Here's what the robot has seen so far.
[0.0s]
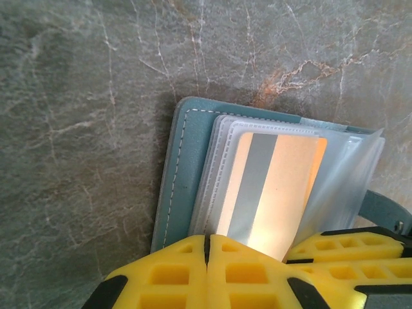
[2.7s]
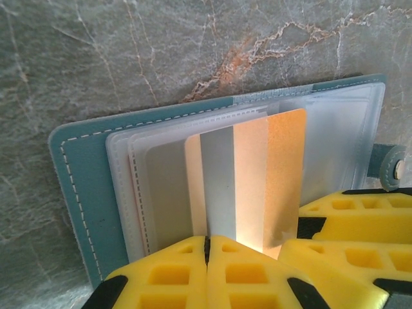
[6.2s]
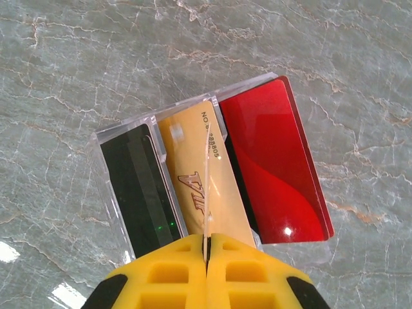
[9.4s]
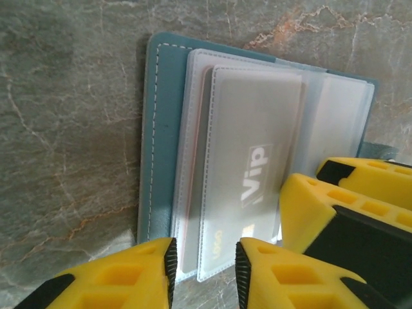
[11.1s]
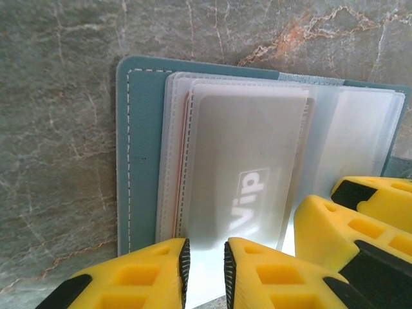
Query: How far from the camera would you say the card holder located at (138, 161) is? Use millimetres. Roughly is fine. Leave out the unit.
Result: 80
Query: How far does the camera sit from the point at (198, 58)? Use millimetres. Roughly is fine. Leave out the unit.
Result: 82
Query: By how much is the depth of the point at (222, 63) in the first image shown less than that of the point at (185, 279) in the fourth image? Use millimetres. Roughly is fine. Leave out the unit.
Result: 39
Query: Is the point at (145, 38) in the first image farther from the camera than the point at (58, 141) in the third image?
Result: no
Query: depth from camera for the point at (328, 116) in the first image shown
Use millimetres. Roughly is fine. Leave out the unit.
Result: 139
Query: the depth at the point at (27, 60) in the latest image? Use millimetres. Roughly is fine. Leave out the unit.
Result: 61
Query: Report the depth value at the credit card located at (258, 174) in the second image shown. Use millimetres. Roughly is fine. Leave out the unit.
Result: 97
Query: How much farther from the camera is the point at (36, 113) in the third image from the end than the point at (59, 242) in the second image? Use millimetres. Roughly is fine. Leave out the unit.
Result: 96
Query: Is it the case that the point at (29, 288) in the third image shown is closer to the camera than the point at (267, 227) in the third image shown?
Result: no
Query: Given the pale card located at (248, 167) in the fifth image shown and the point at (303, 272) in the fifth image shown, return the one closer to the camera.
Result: point at (303, 272) in the fifth image shown
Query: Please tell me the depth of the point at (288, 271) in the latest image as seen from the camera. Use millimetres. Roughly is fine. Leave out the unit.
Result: 70
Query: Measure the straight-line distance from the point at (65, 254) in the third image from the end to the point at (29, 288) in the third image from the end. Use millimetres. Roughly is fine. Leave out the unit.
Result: 31
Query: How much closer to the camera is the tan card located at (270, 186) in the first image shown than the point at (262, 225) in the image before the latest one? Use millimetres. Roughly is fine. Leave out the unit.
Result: 31
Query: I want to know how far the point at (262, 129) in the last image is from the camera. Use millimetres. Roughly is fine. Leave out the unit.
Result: 92
